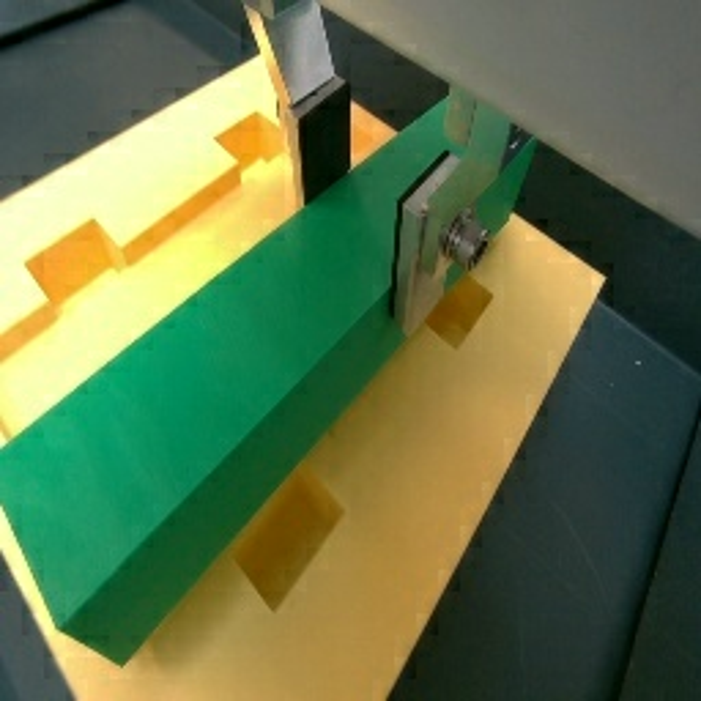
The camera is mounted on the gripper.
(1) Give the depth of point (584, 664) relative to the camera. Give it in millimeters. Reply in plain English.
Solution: The distance between the lens and point (584, 664) is 174 millimeters.
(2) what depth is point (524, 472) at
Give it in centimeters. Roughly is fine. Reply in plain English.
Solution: Point (524, 472) has a depth from the camera of 21 centimeters.
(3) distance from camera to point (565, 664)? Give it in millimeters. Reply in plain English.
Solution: Seen from the camera, point (565, 664) lies at a depth of 173 millimeters.
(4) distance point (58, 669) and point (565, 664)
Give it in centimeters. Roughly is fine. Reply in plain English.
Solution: A string stretched from point (58, 669) to point (565, 664) would measure 20 centimeters.
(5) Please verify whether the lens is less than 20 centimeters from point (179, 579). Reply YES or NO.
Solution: YES
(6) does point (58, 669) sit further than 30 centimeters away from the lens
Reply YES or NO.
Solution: NO
